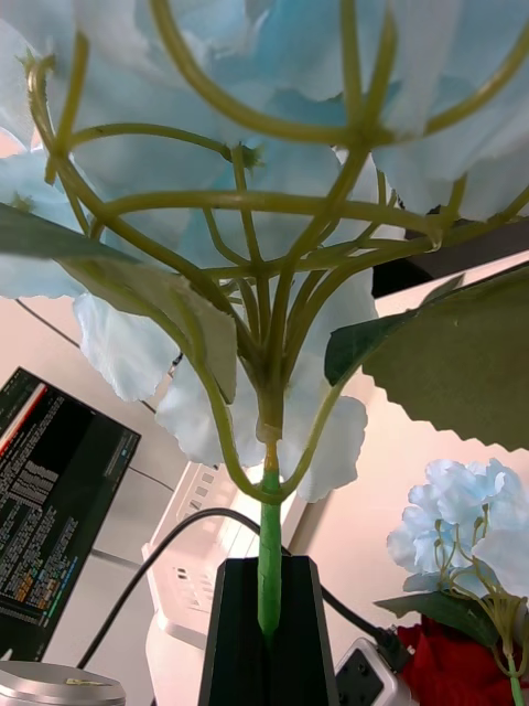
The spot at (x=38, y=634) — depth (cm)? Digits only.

154.5

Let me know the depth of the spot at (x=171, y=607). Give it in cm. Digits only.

56.9

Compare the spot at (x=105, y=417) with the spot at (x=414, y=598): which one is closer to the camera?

spot at (x=414, y=598)

